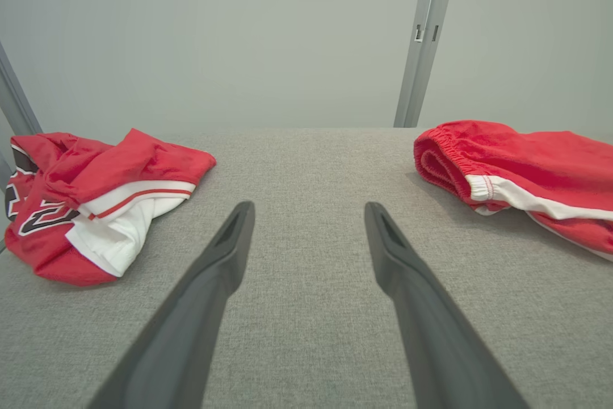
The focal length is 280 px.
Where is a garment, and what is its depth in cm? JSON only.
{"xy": [89, 189], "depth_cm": 19.4}
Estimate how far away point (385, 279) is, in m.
0.081
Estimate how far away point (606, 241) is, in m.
0.213
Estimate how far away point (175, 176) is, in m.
0.275
